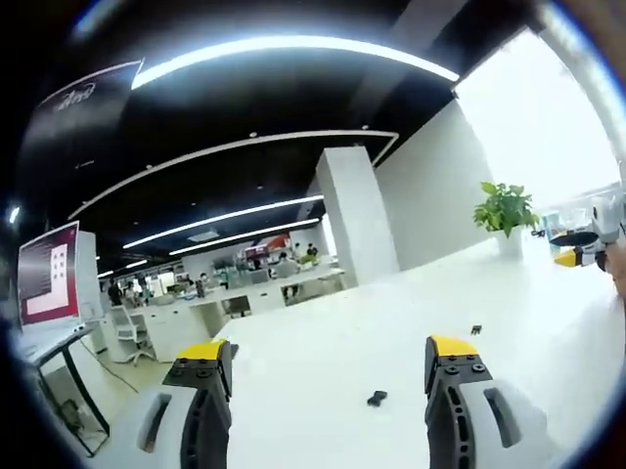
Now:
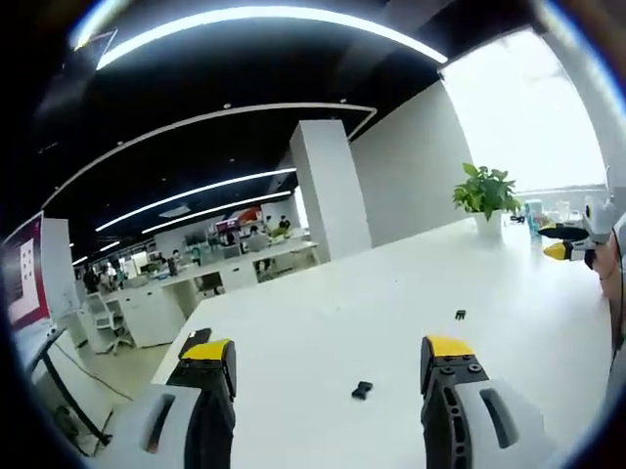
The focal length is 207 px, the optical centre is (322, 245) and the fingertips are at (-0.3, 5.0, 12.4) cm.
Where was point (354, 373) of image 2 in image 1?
[369, 384]
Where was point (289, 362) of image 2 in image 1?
[307, 375]
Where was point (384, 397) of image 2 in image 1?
[398, 405]
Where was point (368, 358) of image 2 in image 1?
[383, 372]
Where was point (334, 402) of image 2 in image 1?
[347, 409]
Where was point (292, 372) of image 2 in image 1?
[310, 383]
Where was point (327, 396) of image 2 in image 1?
[341, 404]
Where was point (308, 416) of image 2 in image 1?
[321, 422]
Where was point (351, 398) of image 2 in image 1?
[366, 405]
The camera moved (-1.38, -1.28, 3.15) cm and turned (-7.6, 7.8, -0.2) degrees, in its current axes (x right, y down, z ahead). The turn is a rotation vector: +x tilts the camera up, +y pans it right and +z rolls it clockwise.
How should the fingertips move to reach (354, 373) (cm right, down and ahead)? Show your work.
In image 1: (369, 384)
Lens distortion: too large to triangulate
Depth: about 26.7 cm
Right of the camera: about 4.9 cm
Down from the camera: about 19.2 cm
From the fingertips = (right, down, depth) - fingertips = (4.9, 19.2, 26.7) - (-0.3, 5.0, 12.4) = (5.2, 14.2, 14.3) cm
Is that point where the fingertips would close? no
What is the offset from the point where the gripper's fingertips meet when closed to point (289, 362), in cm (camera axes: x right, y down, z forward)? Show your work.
In image 1: (307, 375)
Lens distortion: too large to triangulate
Depth: about 32.7 cm
Right of the camera: about -6.0 cm
Down from the camera: about 21.1 cm
From the fingertips = (right, down, depth) - fingertips = (-6.0, 21.1, 32.7) - (-0.3, 5.0, 12.4) = (-5.7, 16.1, 20.3) cm
Is that point where the fingertips would close? no
